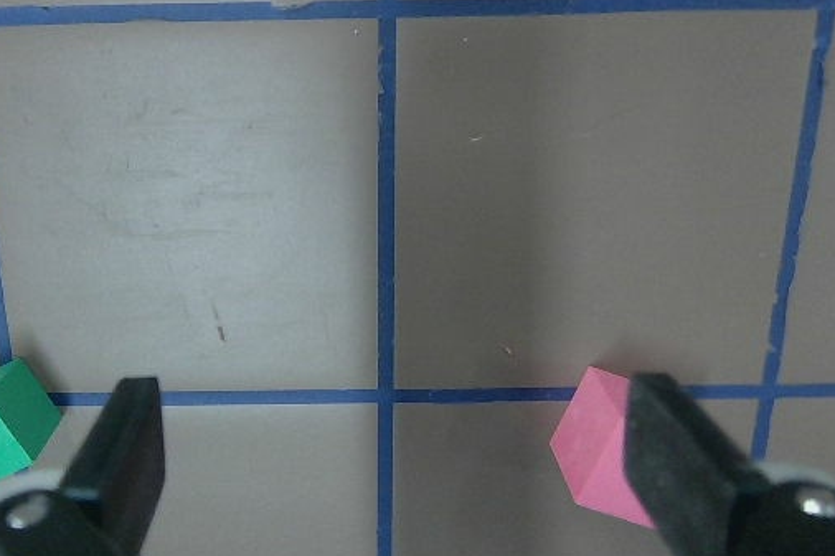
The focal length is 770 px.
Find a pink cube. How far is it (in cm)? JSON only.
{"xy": [589, 438], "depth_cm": 44.3}
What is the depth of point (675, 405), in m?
0.13
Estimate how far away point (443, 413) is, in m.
0.49
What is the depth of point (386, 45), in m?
0.43
